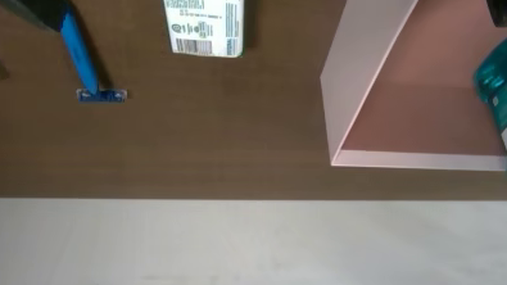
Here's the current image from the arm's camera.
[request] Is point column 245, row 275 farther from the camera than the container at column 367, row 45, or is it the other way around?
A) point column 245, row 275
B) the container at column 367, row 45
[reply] A)
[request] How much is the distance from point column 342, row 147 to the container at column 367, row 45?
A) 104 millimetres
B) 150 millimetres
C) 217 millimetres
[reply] A)
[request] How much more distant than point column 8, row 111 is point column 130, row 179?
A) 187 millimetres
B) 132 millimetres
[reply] B)
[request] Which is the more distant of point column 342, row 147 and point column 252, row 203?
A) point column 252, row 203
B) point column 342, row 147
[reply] A)
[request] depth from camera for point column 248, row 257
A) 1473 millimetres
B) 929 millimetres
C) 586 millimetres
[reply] C)
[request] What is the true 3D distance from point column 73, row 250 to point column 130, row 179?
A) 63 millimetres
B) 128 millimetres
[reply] B)
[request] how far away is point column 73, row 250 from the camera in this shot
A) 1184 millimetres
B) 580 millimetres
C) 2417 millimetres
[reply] B)
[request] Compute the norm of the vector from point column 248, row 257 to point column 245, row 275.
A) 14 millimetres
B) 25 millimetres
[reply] B)
